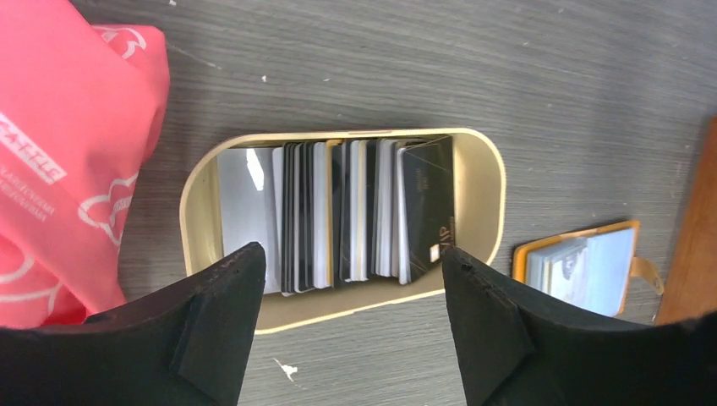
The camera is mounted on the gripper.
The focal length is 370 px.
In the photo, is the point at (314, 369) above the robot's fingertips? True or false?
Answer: false
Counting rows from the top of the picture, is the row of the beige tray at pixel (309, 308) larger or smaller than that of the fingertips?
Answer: larger
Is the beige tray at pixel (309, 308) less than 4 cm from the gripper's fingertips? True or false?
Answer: false
